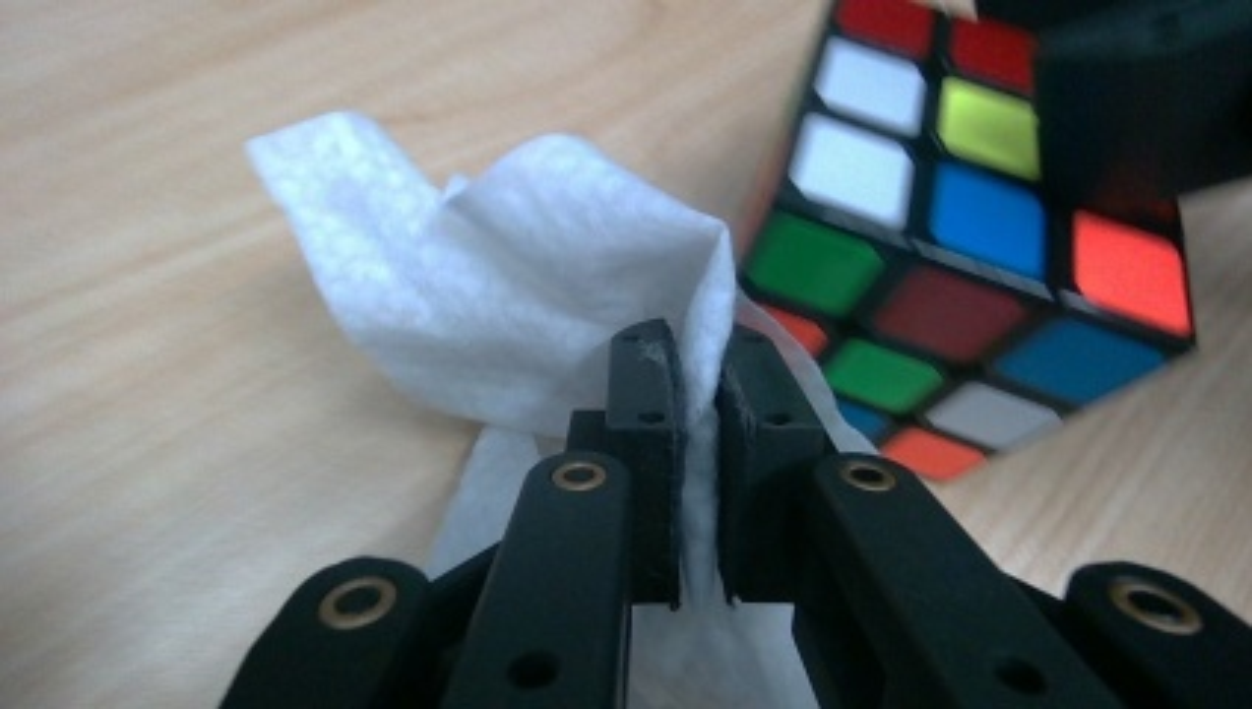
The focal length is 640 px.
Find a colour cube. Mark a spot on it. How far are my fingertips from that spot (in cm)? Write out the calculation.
Where the fingertips would meet: pixel (680, 397), depth ≈ 11.4 cm
Colour cube: pixel (961, 223), depth ≈ 8.4 cm
Forward = object depth − fingertip depth = 8.4 − 11.4 = -3.0 cm
Right of the fingertips ≈ 3.5 cm
Down from the fingertips ≈ -2.5 cm
Total distance = √(forward² + right² + down²) = √((-3.0)² + 3.5² + (-2.5)²) = 5.2 cm
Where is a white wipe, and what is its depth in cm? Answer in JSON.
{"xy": [515, 296], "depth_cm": 8.7}
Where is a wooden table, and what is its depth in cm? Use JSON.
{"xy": [178, 444], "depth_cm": 11.2}
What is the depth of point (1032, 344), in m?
0.09
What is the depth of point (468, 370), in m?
0.10
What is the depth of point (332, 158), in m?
0.09
